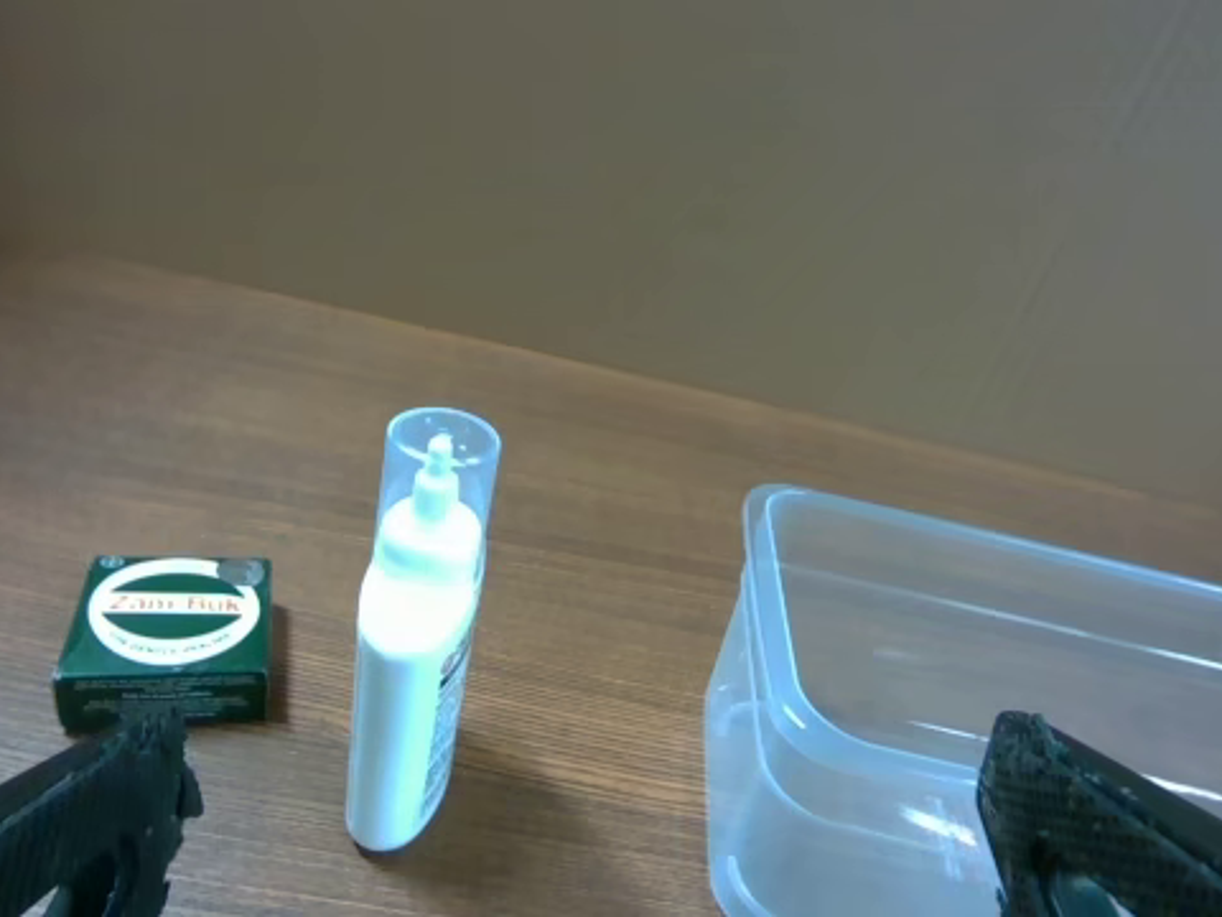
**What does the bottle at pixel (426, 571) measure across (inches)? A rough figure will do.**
1

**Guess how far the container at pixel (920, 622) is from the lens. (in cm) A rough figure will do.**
33

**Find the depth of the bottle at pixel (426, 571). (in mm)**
211

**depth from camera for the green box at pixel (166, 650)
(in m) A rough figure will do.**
0.27

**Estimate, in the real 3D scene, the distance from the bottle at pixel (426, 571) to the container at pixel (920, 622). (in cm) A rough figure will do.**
21

